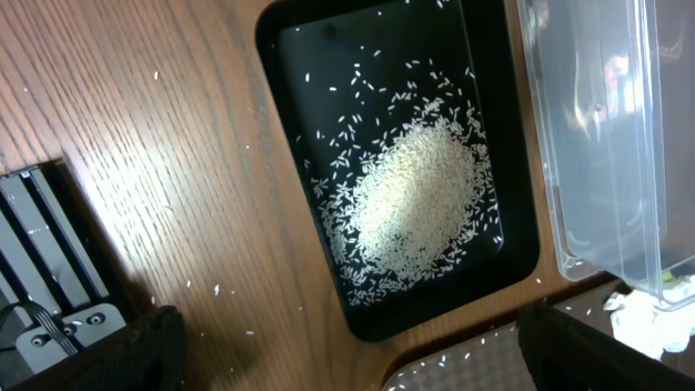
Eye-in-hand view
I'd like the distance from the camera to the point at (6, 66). It's about 24.2 cm away.
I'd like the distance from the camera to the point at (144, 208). It's about 28.0 cm away.
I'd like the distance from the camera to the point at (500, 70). It's about 29.4 cm away.
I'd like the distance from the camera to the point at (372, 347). It's about 35.3 cm away.
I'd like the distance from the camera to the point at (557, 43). It's about 29.8 cm away.
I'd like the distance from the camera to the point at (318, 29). It's about 27.9 cm away.
